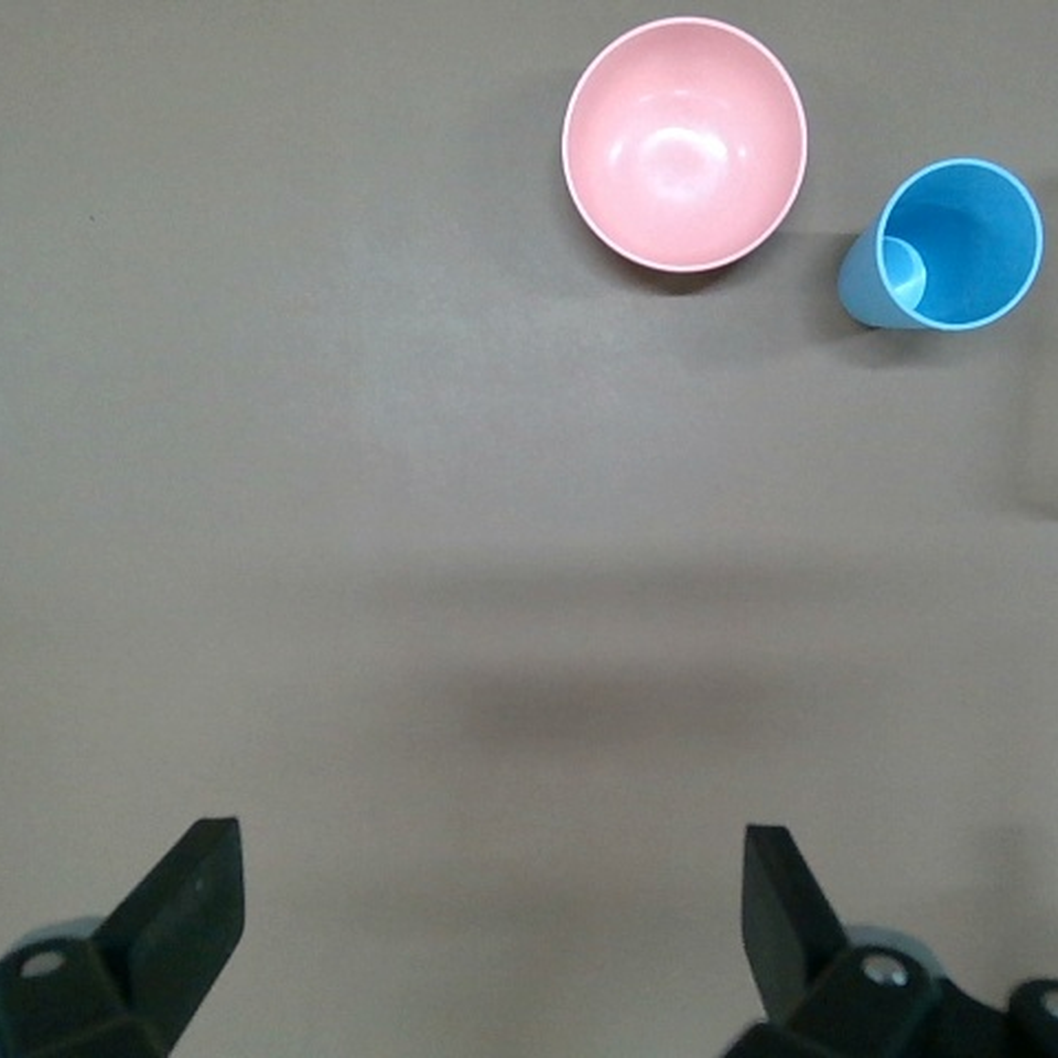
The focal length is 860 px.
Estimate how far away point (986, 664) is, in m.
0.551
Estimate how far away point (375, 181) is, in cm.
52.0
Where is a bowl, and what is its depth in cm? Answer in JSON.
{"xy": [686, 115], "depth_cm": 49.7}
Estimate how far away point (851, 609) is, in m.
0.547
